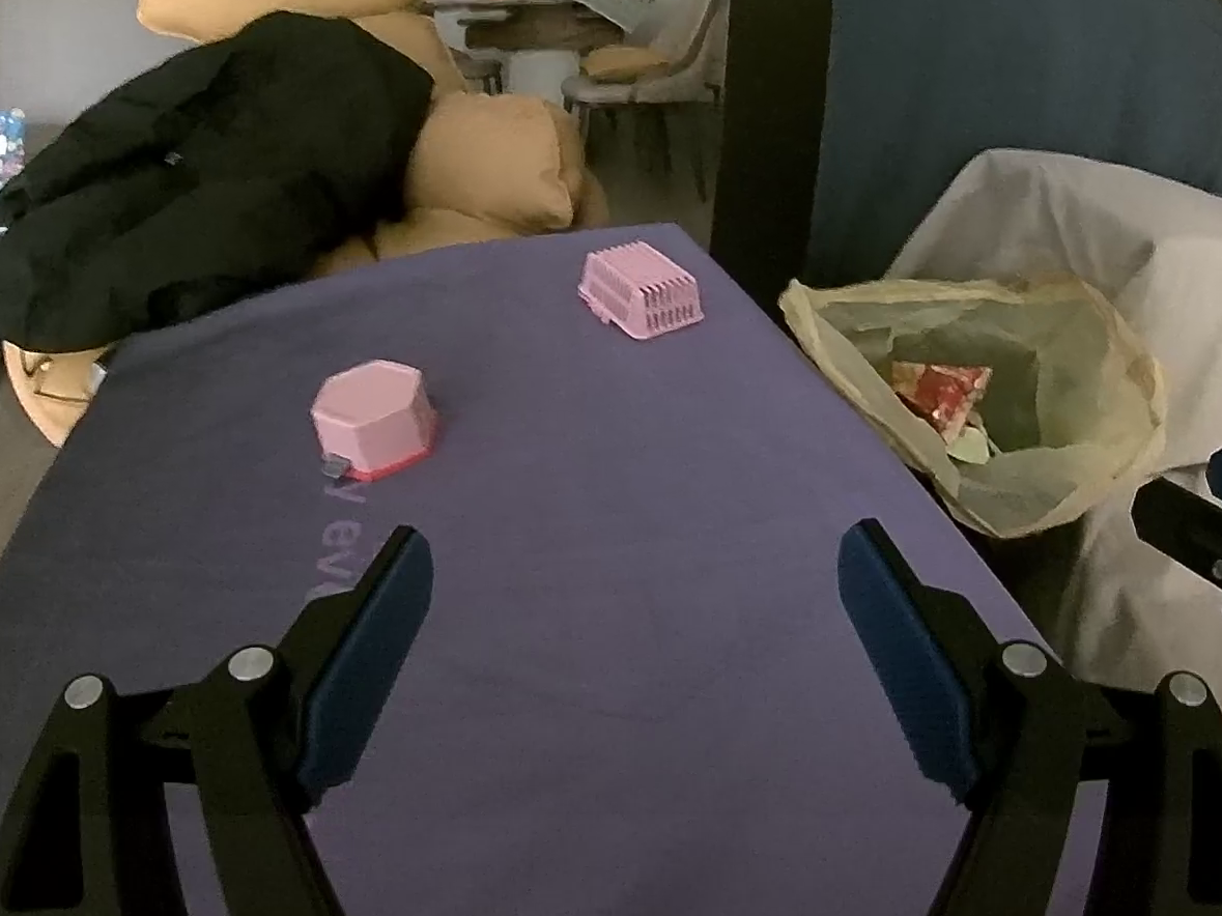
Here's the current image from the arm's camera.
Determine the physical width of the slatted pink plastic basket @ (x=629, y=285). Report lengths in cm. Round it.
8 centimetres.
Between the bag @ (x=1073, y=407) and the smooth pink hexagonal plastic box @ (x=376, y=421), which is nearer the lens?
The smooth pink hexagonal plastic box.
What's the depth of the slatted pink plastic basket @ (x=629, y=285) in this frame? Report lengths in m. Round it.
0.41 metres.
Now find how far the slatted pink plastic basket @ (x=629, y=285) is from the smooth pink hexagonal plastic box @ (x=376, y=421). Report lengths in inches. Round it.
7 inches.
